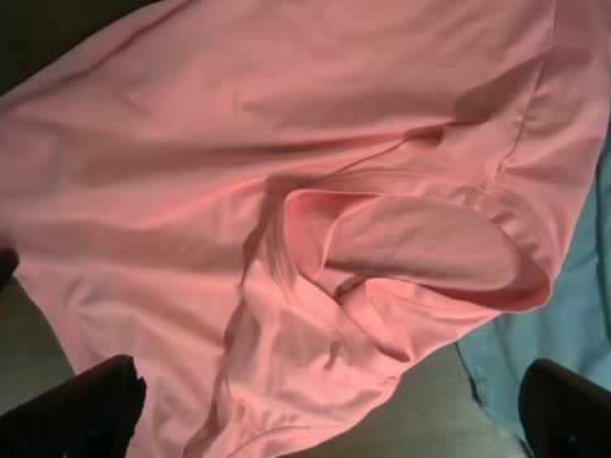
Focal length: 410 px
Quick check: fingertips to the pink fabric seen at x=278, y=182, along the approach axis, how far? (in mm) Answer: 247
Which direction and how far sideways to align the fingertips with the pink fabric? (in mm) Answer: left: 43
